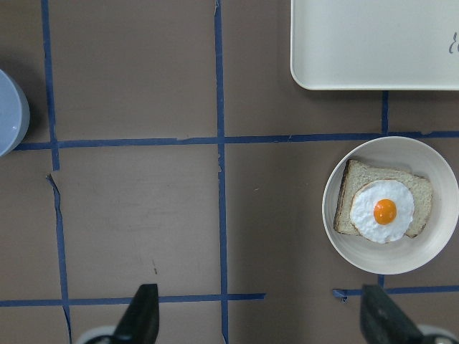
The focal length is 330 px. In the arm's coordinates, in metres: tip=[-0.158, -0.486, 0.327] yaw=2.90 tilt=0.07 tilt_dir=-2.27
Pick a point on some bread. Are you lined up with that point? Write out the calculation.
Bread: pixel (357, 175)
Going straight down, the gripper lands at: (234, 200)
Gap right in the image ≈ 0.174 m
Gap up in the image ≈ 0.036 m
Image right, in the arm's axes = (cos(yaw), sin(yaw)) = (cos(2.90), sin(2.90)) = (-0.971, 0.239)
Image up, in the arm's axes = (-sin(yaw), cos(yaw)) = (-0.239, -0.971)
Move = gap right * image right + gap up * image up = 0.174 * (-0.971, 0.239) + 0.036 * (-0.239, -0.971) = (-0.178, 0.007) m
New position = tip + move = (-0.158, -0.486) + (-0.178, 0.007) = (-0.336, -0.479) m
Distance to move = sqrt((-0.178)^2 + 0.007^2) = 0.178 m
Lined up (within 0.02 m)? 0.178 >= 0.02, so no
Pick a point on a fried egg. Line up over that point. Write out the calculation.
Fried egg: pixel (383, 204)
Going straight down, the gripper lands at: (234, 200)
Gap right in the image ≈ 0.206 m
Gap up in the image ≈ -0.006 m
Image right, in the arm's axes = (cos(yaw), sin(yaw)) = (cos(2.90), sin(2.90)) = (-0.971, 0.239)
Image up, in the arm's axes = (-sin(yaw), cos(yaw)) = (-0.239, -0.971)
Move = gap right * image right + gap up * image up = 0.206 * (-0.971, 0.239) + (-0.006) * (-0.239, -0.971) = (-0.199, 0.055) m
New position = tip + move = (-0.158, -0.486) + (-0.199, 0.055) = (-0.357, -0.431) m
Distance to move = sqrt((-0.199)^2 + 0.055^2) = 0.206 m
Already lined up (within 0.02 m)? 0.206 >= 0.02, so no
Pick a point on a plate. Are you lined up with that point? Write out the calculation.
Plate: pixel (402, 256)
Going straight down, the gripper lands at: (234, 200)
Gap right in the image ≈ 0.246 m
Gap up in the image ≈ -0.088 m
Image right, in the arm's axes = (cos(yaw), sin(yaw)) = (cos(2.90), sin(2.90)) = (-0.971, 0.239)
Image up, in the arm's axes = (-sin(yaw), cos(yaw)) = (-0.239, -0.971)
Move = gap right * image right + gap up * image up = 0.246 * (-0.971, 0.239) + (-0.088) * (-0.239, -0.971) = (-0.218, 0.144) m
New position = tip + move = (-0.158, -0.486) + (-0.218, 0.144) = (-0.376, -0.342) m
Distance to move = sqrt((-0.218)^2 + 0.144^2) = 0.261 m
Lined up (within 0.02 m)? 0.261 >= 0.02, so no
